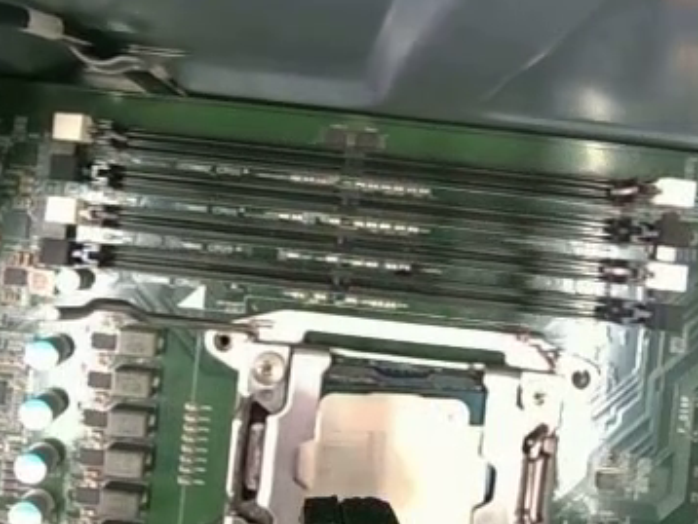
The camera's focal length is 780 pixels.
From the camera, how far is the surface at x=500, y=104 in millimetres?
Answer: Around 186mm
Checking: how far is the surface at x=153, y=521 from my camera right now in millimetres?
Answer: Around 201mm
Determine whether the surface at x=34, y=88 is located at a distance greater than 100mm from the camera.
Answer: Yep
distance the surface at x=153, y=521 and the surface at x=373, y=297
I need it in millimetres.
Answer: Around 82mm
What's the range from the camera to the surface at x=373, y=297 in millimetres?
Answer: Around 203mm
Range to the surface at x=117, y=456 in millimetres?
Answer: Around 194mm
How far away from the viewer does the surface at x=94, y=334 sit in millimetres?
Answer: Around 198mm
